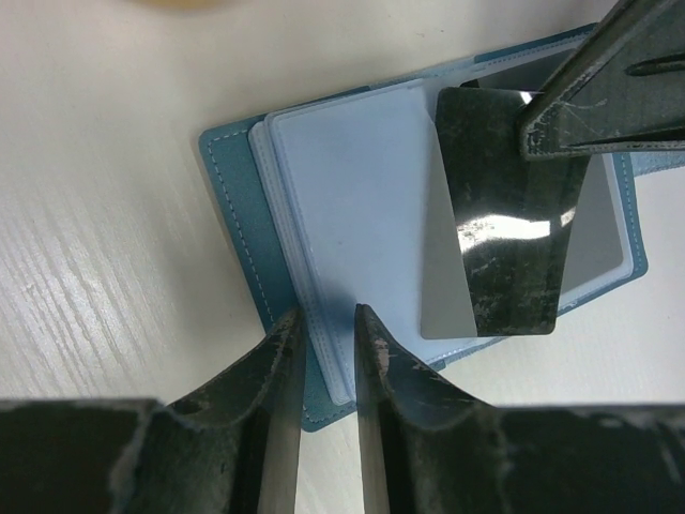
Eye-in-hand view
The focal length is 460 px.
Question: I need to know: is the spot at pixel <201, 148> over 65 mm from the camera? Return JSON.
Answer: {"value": true}

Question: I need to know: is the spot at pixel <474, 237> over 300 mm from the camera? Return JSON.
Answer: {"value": false}

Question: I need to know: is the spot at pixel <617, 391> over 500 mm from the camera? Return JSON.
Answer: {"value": false}

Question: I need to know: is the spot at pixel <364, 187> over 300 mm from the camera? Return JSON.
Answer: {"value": false}

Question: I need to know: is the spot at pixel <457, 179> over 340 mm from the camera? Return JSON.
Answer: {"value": false}

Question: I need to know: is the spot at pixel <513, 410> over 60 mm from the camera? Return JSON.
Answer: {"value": false}

